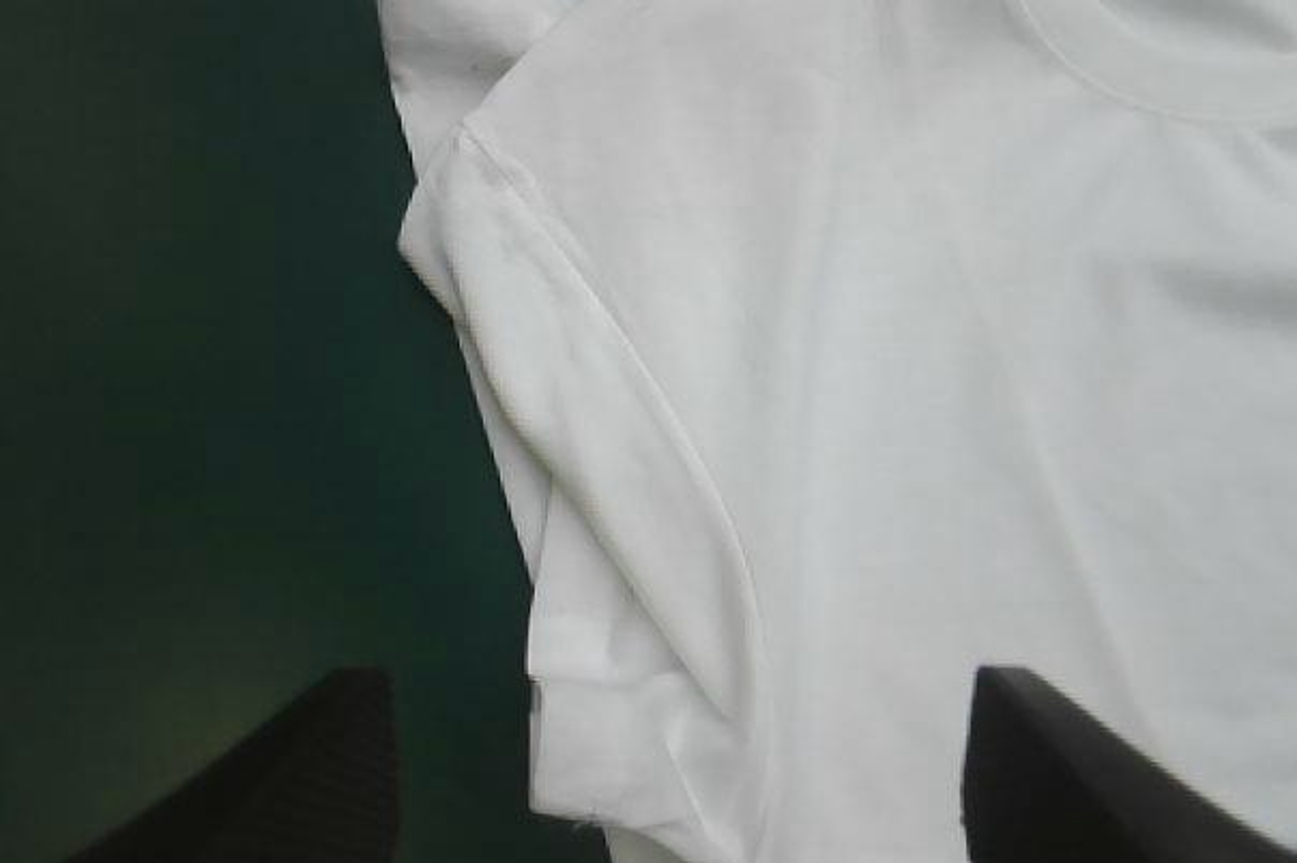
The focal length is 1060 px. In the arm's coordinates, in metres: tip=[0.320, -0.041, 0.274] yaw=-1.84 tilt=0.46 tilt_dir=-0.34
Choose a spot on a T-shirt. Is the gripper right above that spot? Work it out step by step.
T-shirt: pixel (924, 338)
Where the gripper would land: (664, 634)
Gap right in the image ≈ 0.082 m
Gap up in the image ≈ 0.087 m
Image right, in the arm's axes = (cos(yaw), sin(yaw)) = (cos(-1.84), sin(-1.84)) = (-0.266, -0.964)
Image up, in the arm's axes = (-sin(yaw), cos(yaw)) = (0.964, -0.266)
Move = gap right · image right + gap up · image up = 0.082 · (-0.266, -0.964) + 0.087 · (0.964, -0.266) = (0.062, -0.102) m
Goal = tip + move = (0.320, -0.041) + (0.062, -0.102) = (0.382, -0.143) m
Length of the move = √(0.062² + (-0.102)²) = 0.119 m
Lined up (within 0.02 m)? 0.119 ≥ 0.02, so no
